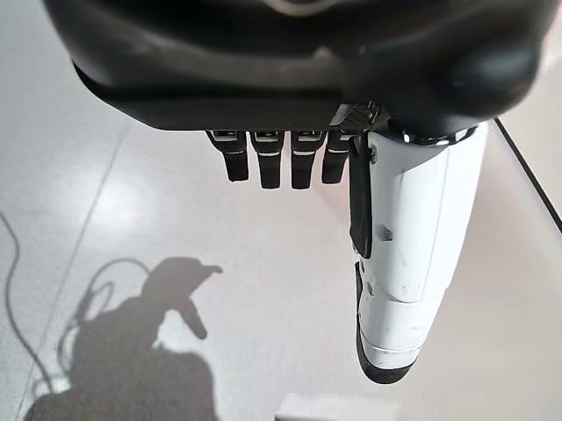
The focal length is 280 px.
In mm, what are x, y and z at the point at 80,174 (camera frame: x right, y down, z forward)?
(-378, -60, 523)

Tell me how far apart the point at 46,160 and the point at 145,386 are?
423 mm

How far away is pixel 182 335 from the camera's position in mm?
480

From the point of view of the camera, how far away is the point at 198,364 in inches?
18.60

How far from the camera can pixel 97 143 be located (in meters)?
0.557

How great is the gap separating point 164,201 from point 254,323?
28.8cm

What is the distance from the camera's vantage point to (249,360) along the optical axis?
50.1cm

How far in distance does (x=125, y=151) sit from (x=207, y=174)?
163mm

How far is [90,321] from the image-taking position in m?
0.443

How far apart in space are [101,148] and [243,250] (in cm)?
33.8

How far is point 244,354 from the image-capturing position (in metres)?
0.501

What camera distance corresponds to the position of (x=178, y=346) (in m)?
0.472

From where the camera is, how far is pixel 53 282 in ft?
1.462

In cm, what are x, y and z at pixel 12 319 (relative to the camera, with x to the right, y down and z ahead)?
(-39.6, 16.3, 41.1)

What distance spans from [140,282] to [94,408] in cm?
17.9

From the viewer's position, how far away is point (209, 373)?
1.553ft

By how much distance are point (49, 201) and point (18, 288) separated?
14.6 centimetres

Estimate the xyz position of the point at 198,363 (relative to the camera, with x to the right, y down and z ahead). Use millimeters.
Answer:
(-146, 258, 472)
